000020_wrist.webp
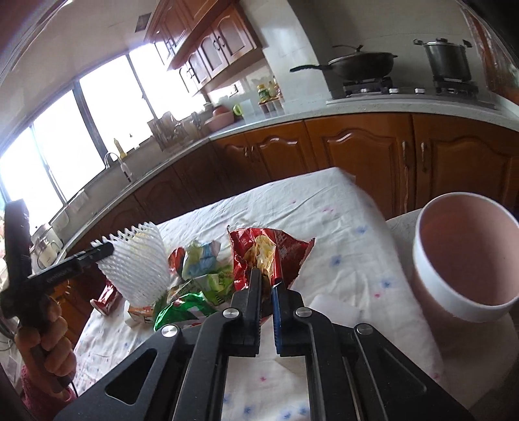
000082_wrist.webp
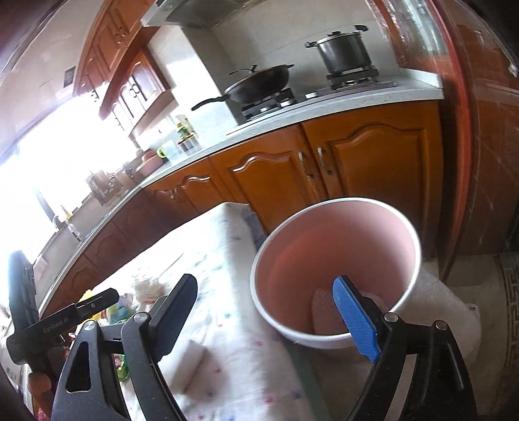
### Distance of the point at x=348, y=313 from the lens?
89 mm.

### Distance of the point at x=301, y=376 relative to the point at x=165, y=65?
1506 mm.

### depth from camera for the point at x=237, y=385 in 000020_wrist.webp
155 mm.

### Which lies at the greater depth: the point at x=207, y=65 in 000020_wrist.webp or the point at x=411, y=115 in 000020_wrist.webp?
The point at x=207, y=65 in 000020_wrist.webp.

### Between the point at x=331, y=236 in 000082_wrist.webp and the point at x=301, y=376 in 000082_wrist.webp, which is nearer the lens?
The point at x=301, y=376 in 000082_wrist.webp.

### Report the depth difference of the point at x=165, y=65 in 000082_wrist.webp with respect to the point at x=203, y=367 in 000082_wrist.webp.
669 mm.

